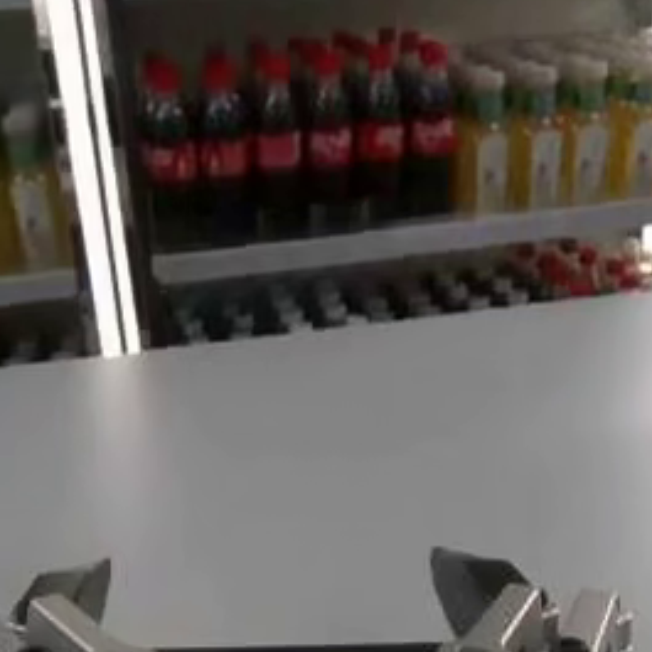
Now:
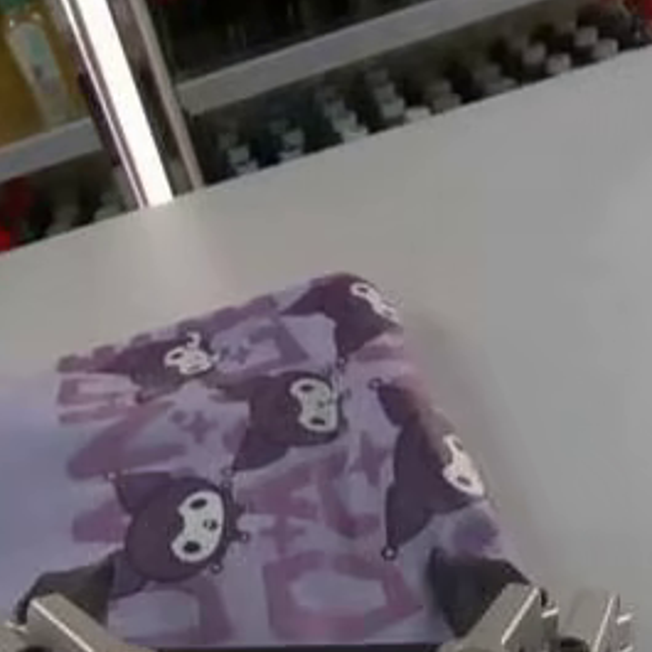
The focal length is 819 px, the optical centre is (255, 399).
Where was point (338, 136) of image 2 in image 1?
[285, 327]
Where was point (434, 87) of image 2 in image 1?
[373, 302]
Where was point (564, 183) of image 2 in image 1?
[481, 390]
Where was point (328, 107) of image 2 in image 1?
[278, 301]
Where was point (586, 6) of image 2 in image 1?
[504, 261]
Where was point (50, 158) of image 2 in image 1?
[23, 297]
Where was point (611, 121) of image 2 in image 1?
[519, 351]
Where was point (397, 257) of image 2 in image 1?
[346, 424]
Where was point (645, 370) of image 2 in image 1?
[532, 532]
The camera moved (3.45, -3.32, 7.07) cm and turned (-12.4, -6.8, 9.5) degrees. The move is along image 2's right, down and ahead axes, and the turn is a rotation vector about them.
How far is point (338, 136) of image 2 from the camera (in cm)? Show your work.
Same point in image 1: (285, 327)
Lens distortion: small
Without the rotation = (285, 327) rotated by (12.4, 6.8, -9.5) degrees = (358, 128)
Shift in x = 358 − 338 = 20 px
Pixels from centre = 358 − 255 = 103 px
Depth = (focal length × move right − pixels from centre × move ahead) ÷ shift = (819 × 3.45 − 103 × 7.07) ÷ 20 = (2825.55 − 728.21) ÷ 20 = 2097.34 ÷ 20 = 104.9 cm
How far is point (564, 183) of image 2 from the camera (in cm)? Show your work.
Same point in image 1: (481, 390)
Lens distortion: small
Without the rotation = (481, 390) rotated by (12.4, 6.8, -9.5) degrees = (578, 157)
Shift in y = 157 − 183 = -26 px
Pixels from centre = 157 − 399 = -242 px
Depth = (focal length × move down − pixels from centre × move ahead) ÷ shift = (819 × (-3.32) − (-242) × 7.07) ÷ (-26) = (-2719.08 − (-1710.94)) ÷ (-26) = -1008.14 ÷ (-26) = 38.8 cm
